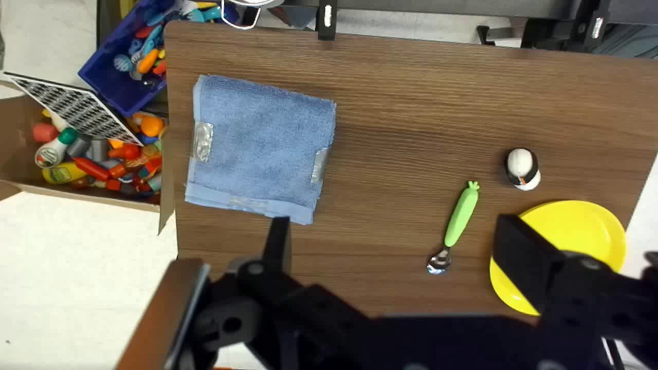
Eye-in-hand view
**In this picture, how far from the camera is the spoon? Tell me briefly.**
51.1cm or so.

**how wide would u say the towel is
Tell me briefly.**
17.1cm

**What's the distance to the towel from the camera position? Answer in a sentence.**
The depth is 48.0cm.

